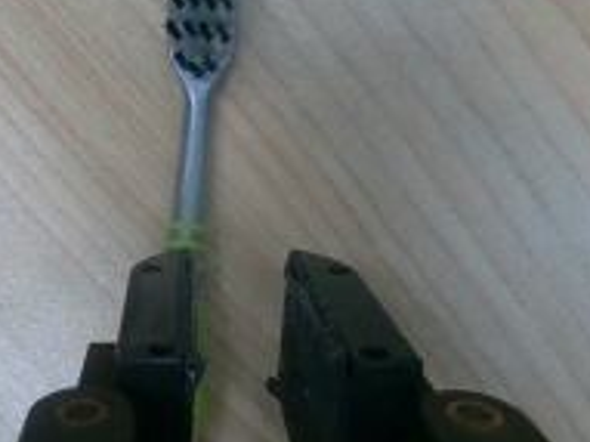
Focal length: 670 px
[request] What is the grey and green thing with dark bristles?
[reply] a toothbrush
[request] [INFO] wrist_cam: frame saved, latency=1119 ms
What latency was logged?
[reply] 1119 ms
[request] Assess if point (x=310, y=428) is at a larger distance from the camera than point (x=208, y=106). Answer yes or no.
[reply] No
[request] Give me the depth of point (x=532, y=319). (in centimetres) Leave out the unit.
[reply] 14.1
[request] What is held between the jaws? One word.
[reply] Nothing
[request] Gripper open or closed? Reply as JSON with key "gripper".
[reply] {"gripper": "open"}
